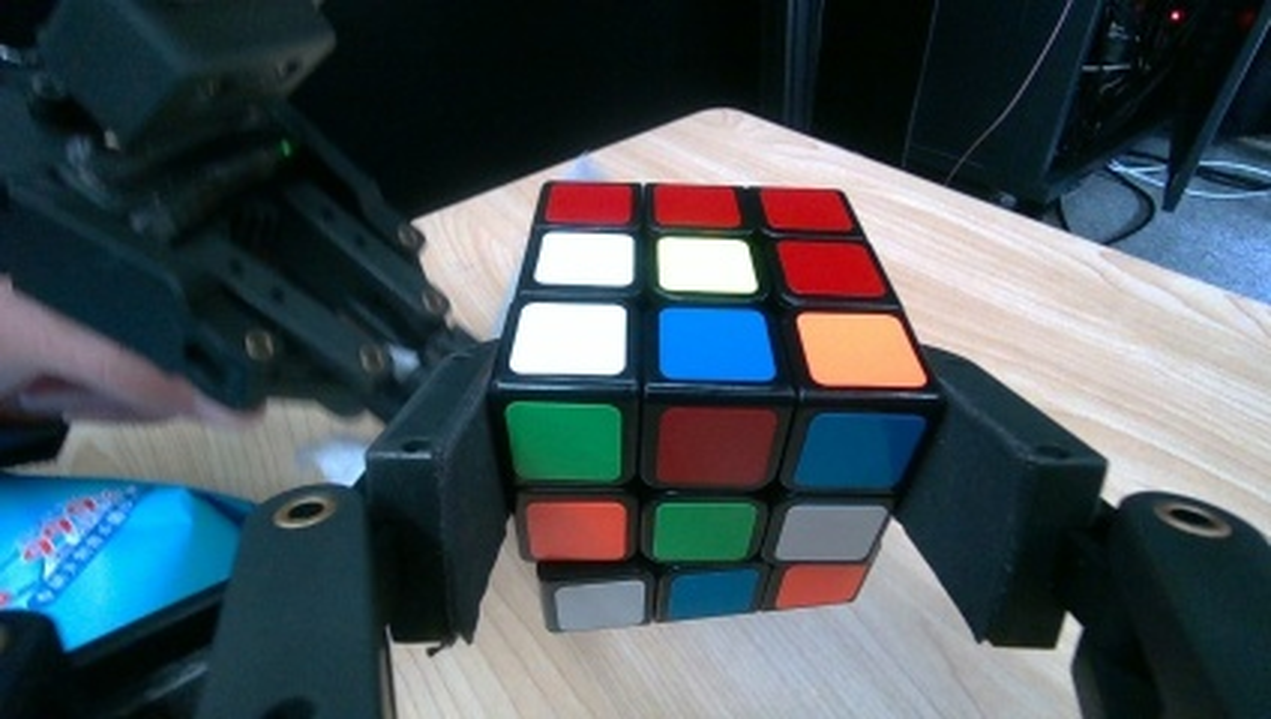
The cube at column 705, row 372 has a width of 5.2 centimeters.
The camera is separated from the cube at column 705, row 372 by 7.4 centimeters.
